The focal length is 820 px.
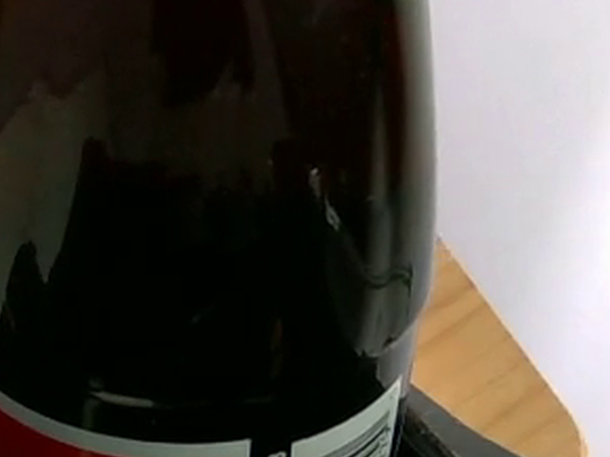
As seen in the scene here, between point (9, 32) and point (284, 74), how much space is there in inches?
1.05

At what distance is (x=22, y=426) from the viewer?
0.09m

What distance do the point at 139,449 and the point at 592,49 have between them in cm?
51.2

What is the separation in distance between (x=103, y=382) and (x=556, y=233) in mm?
502

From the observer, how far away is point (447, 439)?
0.347 ft

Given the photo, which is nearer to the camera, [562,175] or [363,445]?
[363,445]

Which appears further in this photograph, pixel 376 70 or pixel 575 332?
pixel 575 332

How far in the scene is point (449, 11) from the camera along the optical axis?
0.54m

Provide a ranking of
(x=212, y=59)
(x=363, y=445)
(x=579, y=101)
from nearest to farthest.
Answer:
(x=212, y=59) → (x=363, y=445) → (x=579, y=101)

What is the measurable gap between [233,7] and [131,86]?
0.039ft

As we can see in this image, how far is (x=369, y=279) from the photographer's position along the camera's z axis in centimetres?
9.0

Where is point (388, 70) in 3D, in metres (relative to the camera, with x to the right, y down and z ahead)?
(0.008, -0.016, 0.086)

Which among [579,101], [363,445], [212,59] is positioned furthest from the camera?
[579,101]

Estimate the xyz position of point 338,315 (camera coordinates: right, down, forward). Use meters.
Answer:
(0.003, 0.009, 0.088)

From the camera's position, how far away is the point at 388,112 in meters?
0.09

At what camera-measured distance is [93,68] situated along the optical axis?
0.247 ft

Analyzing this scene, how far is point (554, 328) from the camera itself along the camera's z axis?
559 millimetres

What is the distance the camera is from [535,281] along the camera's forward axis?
1.820ft

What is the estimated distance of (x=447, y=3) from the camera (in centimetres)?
53.5

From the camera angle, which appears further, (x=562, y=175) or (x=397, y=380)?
(x=562, y=175)

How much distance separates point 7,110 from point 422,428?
6.6 cm

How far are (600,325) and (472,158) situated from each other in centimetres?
13.9

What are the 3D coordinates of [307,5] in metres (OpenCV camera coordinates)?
(0.000, -0.020, 0.077)
